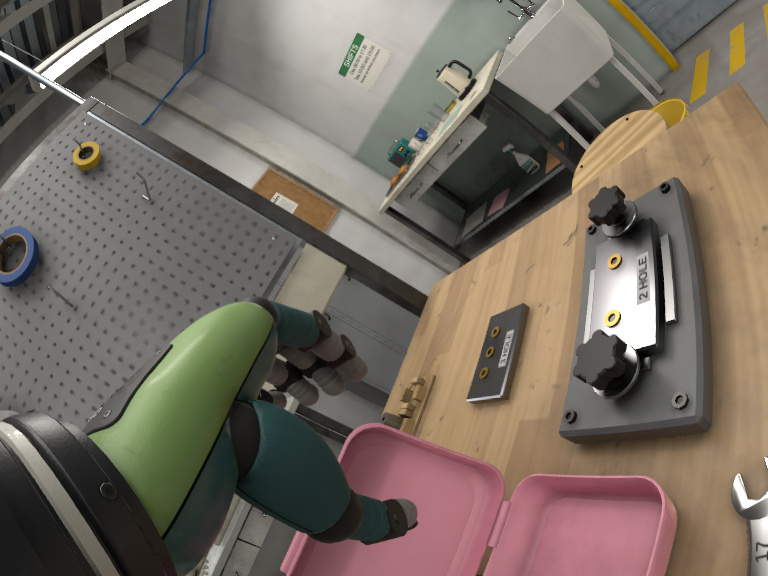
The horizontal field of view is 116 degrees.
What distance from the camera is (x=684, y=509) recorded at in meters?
0.160

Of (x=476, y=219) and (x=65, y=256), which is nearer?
(x=65, y=256)

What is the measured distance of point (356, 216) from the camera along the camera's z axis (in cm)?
315.3

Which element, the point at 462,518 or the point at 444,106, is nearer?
the point at 462,518

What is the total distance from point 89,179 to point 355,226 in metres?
2.584

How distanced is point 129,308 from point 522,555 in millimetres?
672

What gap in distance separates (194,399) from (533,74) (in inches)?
78.53

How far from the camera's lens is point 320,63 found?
2.586 meters

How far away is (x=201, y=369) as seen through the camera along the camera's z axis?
88mm

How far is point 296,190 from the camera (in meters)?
2.991

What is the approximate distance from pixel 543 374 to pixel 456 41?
2.437m

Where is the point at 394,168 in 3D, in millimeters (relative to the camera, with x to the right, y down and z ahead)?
(95, -1079, 3300)

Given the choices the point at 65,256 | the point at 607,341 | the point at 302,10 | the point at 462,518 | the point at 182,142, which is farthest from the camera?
the point at 182,142

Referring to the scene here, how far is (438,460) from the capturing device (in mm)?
295

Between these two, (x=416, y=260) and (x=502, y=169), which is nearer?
(x=502, y=169)

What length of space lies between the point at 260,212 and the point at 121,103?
10.376ft

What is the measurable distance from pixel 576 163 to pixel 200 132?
2904mm

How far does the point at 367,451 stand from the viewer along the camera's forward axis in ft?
0.955

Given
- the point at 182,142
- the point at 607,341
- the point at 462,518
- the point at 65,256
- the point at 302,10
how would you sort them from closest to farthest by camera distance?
the point at 607,341 → the point at 462,518 → the point at 65,256 → the point at 302,10 → the point at 182,142

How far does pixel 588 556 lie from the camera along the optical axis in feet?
0.651

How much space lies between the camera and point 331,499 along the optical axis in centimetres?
9.8

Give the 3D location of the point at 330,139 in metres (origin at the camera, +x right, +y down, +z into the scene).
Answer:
(-0.491, -1.364, 3.268)

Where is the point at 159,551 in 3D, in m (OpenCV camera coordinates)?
(-0.042, 0.049, 0.050)
